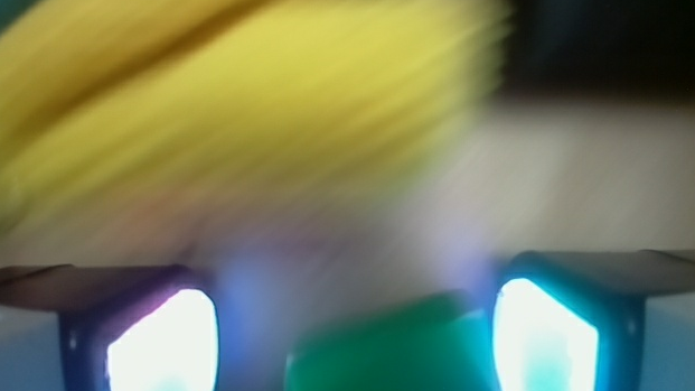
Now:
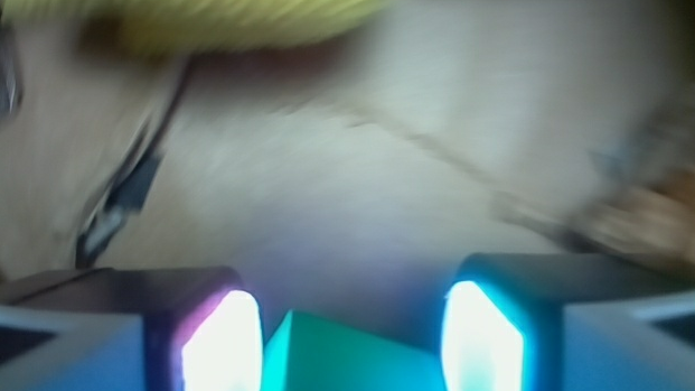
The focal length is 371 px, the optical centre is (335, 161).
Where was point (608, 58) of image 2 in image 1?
out of view
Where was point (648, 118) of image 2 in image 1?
out of view
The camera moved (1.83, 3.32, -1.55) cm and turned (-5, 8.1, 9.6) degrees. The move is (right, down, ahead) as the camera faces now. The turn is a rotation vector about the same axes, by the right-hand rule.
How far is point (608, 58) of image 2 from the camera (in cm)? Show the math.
Same point in image 1: out of view, so can't triangulate
Depth: about 9.7 cm
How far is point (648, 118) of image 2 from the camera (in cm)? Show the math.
Same point in image 1: out of view, so can't triangulate
Depth: about 9.7 cm
